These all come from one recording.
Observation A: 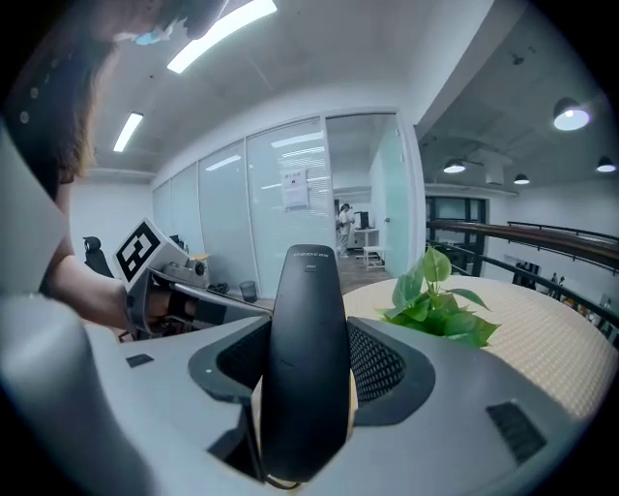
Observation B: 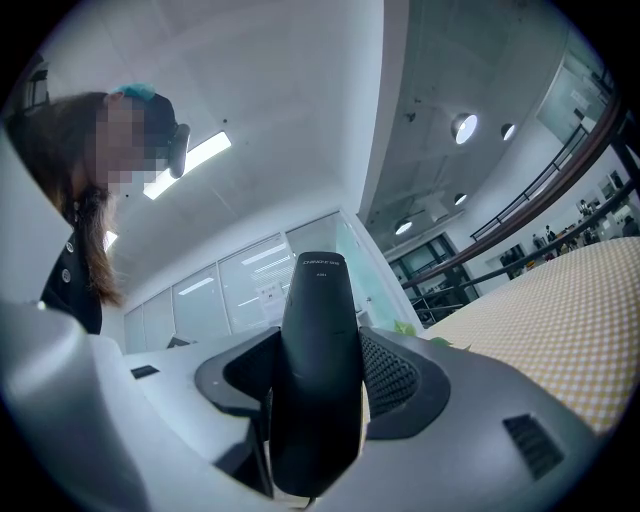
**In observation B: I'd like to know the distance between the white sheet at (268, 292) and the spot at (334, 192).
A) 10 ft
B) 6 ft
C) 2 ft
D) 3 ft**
B)

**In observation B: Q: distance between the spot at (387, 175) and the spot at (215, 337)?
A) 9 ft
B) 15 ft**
B)

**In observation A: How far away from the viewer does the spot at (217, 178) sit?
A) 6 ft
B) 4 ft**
A)

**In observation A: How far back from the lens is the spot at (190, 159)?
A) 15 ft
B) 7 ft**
B)

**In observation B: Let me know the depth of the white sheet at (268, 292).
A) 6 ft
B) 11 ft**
A)

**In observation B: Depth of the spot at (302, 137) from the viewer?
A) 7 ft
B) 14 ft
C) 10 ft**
A)

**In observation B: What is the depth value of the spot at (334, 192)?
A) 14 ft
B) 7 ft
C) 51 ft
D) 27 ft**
B)

